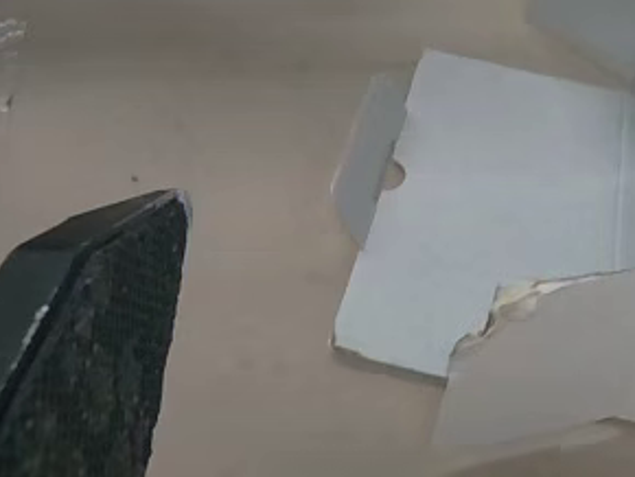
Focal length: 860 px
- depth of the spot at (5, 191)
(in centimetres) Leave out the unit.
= 30.3
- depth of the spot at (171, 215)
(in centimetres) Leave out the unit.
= 10.1
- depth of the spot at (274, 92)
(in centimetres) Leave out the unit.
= 33.1
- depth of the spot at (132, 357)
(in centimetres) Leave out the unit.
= 8.7
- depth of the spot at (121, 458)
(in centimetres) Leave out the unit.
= 8.3
